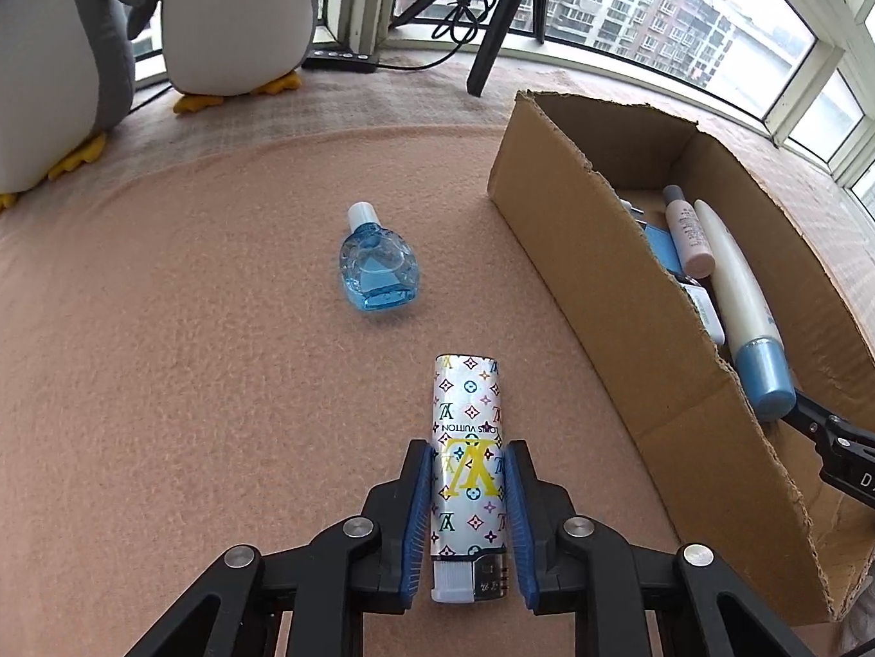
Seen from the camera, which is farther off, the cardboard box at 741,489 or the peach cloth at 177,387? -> the peach cloth
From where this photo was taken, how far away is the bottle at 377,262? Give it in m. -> I'd estimate 0.145 m.
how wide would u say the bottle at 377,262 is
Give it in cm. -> roughly 2.8 cm
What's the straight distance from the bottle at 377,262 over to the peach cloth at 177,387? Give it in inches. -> It's about 3.6 in.
